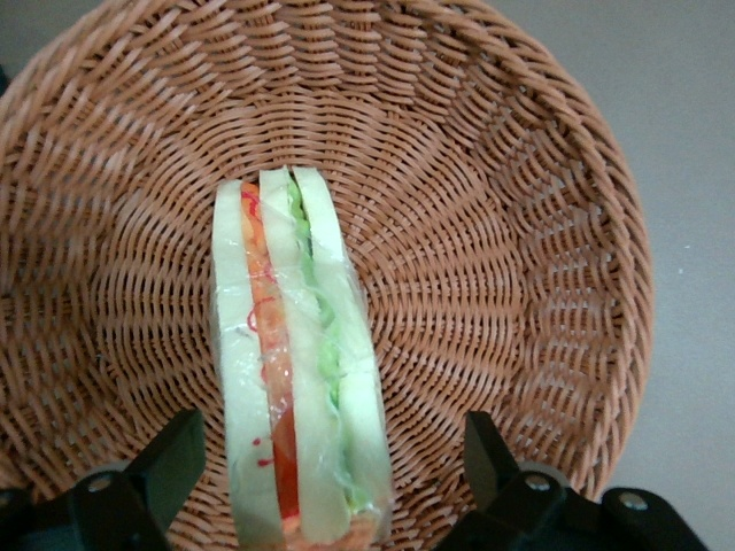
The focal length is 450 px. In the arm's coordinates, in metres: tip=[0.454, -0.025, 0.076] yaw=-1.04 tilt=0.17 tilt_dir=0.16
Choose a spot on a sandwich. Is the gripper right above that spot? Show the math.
Sandwich: at (294, 355)
Where the gripper would land: (337, 424)
Offset right in the image: about -0.012 m
Offset up in the image: about 0.030 m
Image right, in the arm's axes = (cos(yaw), sin(yaw)) = (cos(-1.04), sin(-1.04)) = (0.506, -0.862)
Image up, in the arm's axes = (-sin(yaw), cos(yaw)) = (0.862, 0.506)
Move = offset right * image right + offset up * image up = -0.012 * (0.506, -0.862) + 0.030 * (0.862, 0.506) = (0.020, 0.026) m
Target = tip + move = (0.454, -0.025) + (0.020, 0.026) = (0.474, 0.001) m
Length of the move = sqrt(0.020^2 + 0.026^2) = 0.033 m
Lined up (within 0.02 m)? 0.033 >= 0.02, so no
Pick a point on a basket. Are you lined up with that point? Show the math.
Basket: at (476, 171)
Where the gripper would land: (337, 424)
Offset right in the image: about 0.071 m
Offset up in the image: about 0.107 m
Image right, in the arm's axes = (cos(yaw), sin(yaw)) = (cos(-1.04), sin(-1.04)) = (0.506, -0.862)
Image up, in the arm's axes = (-sin(yaw), cos(yaw)) = (0.862, 0.506)
Move = offset right * image right + offset up * image up = 0.071 * (0.506, -0.862) + 0.107 * (0.862, 0.506) = (0.128, -0.007) m
Target = tip + move = (0.454, -0.025) + (0.128, -0.007) = (0.582, -0.032) m
Length of the move = sqrt(0.128^2 + (-0.007)^2) = 0.128 m
Lined up (within 0.02 m)? 0.128 >= 0.02, so no
